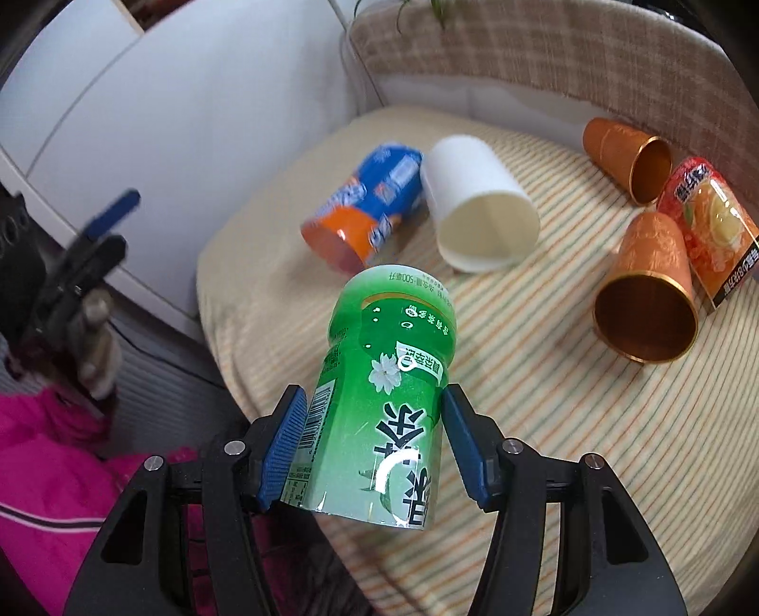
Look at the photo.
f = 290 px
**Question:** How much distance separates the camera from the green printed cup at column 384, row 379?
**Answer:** 11 centimetres

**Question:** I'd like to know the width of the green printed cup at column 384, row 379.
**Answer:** 5 centimetres

